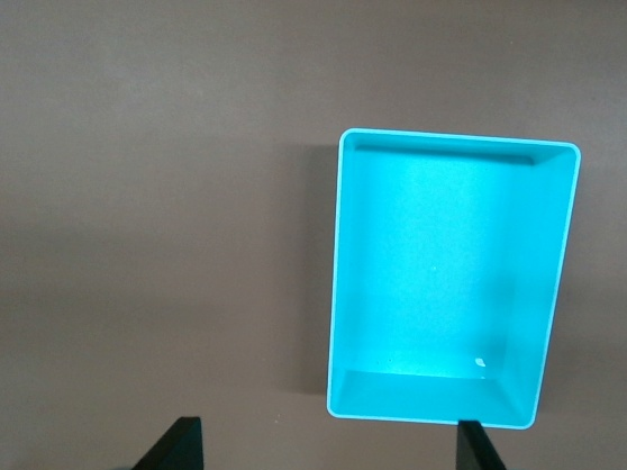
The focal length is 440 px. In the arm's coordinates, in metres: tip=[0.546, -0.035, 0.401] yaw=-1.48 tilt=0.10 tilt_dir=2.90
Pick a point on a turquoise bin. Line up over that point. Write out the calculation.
Turquoise bin: at (453, 222)
Spot straight below the gripper: (360, 252)
Error right in the picture: about 0.117 m
Error up in the picture: about 0.039 m
Picture right, in the arm's axes = (cos(yaw), sin(yaw)) = (cos(-1.48), sin(-1.48)) = (0.091, -0.996)
Picture up, in the arm's axes = (-sin(yaw), cos(yaw)) = (0.996, 0.091)
Move = error right * picture right + error up * picture up = 0.117 * (0.091, -0.996) + 0.039 * (0.996, 0.091) = (0.049, -0.113) m
Goal = tip + move = (0.546, -0.035) + (0.049, -0.113) = (0.595, -0.148) m
Distance to move = sqrt(0.049^2 + (-0.113)^2) = 0.123 m
Already lined up (within 0.02 m)? 0.123 >= 0.02, so no
